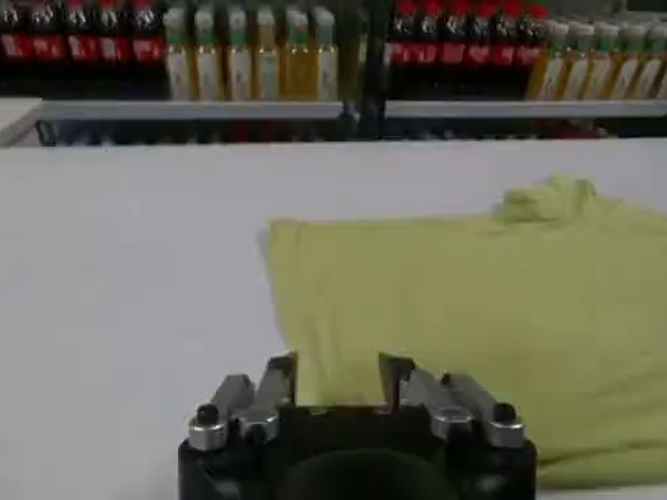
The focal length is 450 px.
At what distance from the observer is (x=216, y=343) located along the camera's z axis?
1.039ft

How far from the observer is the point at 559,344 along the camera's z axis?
0.341 metres

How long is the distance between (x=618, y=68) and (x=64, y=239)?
4.693ft

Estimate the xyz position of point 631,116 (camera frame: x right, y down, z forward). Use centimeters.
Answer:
(86.1, -38.7, 133.1)

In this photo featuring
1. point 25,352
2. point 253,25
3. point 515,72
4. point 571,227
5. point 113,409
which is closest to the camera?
point 113,409

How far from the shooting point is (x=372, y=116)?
1094 millimetres

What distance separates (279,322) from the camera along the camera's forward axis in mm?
340

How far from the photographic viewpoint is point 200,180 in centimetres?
54.9

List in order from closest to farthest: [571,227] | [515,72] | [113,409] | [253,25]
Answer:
[113,409]
[571,227]
[253,25]
[515,72]

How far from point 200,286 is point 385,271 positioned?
6.45 inches

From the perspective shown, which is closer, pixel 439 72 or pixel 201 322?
pixel 201 322

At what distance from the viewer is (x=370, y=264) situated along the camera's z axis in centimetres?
41.9

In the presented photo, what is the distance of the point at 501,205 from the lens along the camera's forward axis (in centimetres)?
54.3

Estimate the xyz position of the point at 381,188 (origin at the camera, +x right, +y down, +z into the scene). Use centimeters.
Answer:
(5.9, -7.7, 56.5)

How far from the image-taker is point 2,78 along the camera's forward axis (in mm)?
1003

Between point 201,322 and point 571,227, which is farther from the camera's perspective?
point 571,227

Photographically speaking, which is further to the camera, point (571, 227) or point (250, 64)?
point (250, 64)

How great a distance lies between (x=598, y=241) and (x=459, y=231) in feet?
0.479

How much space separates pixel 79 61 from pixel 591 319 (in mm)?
1131

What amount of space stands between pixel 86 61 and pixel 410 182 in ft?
2.843

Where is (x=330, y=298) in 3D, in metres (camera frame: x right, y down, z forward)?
(-0.003, 0.040, 0.371)

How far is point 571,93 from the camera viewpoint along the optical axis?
4.192 feet
